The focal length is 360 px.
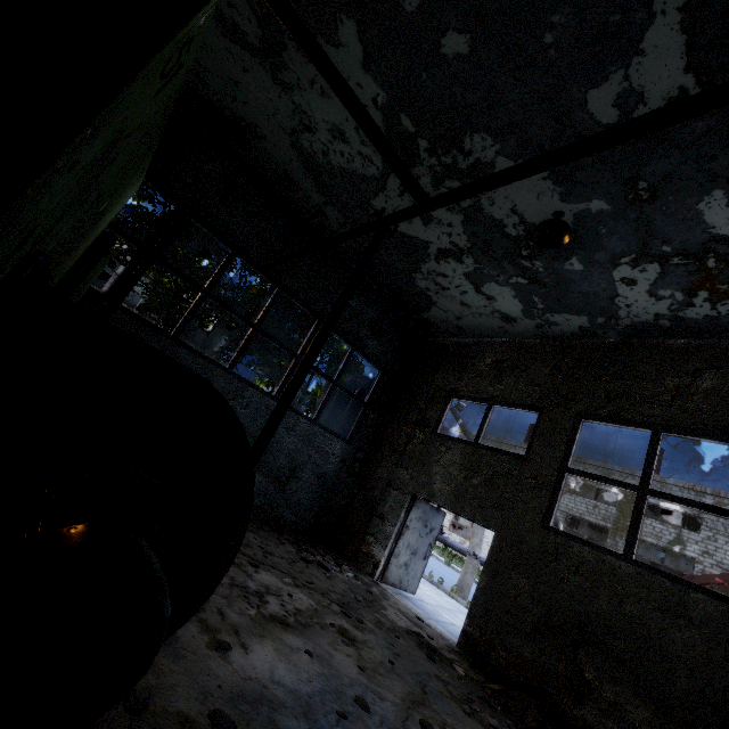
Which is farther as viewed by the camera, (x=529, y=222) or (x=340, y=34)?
(x=529, y=222)

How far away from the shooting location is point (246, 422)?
8.41 m

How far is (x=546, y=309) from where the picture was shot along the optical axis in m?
8.06

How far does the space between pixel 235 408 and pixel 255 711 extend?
607 cm

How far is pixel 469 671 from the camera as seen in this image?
5.90m

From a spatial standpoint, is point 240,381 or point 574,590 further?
point 240,381

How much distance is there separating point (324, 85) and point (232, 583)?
736 cm

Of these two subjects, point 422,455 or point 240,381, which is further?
point 422,455

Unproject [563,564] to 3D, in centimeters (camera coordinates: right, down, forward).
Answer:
(349, 351, 639)

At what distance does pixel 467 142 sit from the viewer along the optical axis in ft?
18.0

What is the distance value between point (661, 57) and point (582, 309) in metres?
4.54

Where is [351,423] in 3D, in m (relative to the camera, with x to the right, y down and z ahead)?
(-0.41, 1.83, 11.38)

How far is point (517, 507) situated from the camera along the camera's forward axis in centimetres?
740

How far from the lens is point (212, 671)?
2.94m

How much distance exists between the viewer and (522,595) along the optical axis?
6.56m

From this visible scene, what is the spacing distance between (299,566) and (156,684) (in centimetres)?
450

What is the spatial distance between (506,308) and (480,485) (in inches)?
164

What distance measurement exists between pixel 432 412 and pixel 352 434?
2338 mm

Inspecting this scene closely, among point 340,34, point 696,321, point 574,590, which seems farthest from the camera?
point 696,321

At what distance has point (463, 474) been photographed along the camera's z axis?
8.61 metres

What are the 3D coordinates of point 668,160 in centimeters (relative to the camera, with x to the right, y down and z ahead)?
(376, -253, 452)

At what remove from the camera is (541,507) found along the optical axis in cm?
711

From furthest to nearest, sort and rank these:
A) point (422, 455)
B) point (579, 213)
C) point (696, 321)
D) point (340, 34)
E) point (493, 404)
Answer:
point (422, 455)
point (493, 404)
point (696, 321)
point (579, 213)
point (340, 34)
